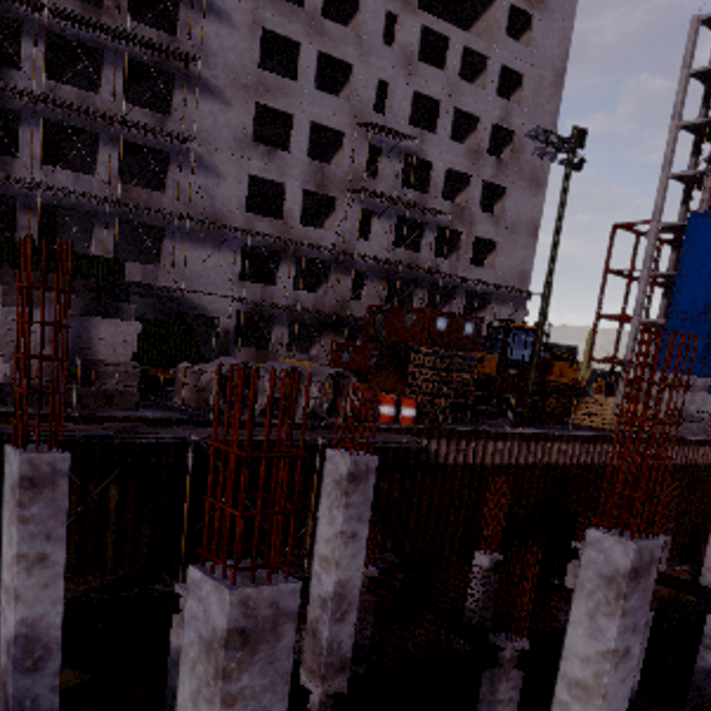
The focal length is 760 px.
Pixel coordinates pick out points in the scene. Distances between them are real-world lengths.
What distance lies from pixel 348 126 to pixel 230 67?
8835 mm

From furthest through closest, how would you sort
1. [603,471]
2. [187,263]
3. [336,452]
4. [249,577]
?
[187,263] → [603,471] → [336,452] → [249,577]

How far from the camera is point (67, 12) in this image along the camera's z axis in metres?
39.7

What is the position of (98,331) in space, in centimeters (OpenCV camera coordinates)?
(-745, -49, 2215)

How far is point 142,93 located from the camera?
49.5 metres

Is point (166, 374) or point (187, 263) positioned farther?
point (187, 263)

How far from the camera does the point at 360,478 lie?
12.1 m

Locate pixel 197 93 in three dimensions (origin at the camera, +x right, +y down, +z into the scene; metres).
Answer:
(-8.60, -13.45, 44.06)

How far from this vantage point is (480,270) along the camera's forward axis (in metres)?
61.7

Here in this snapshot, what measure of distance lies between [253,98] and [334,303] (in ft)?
43.4

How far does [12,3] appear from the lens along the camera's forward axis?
3954 cm

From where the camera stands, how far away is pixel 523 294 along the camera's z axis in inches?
2564

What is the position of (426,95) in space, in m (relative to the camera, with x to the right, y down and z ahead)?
(4.75, -17.03, 56.83)

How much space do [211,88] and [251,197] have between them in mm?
11810

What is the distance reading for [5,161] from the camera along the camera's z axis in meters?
39.7

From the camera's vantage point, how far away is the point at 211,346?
4911cm

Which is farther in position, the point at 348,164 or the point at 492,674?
the point at 348,164

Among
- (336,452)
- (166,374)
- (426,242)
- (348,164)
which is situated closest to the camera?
(336,452)

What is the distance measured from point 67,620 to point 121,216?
32.4 meters

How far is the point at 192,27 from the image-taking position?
45569 mm

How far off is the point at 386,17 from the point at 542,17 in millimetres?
13605

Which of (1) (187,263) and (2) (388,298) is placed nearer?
(1) (187,263)

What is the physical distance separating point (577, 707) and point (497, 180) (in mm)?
56718
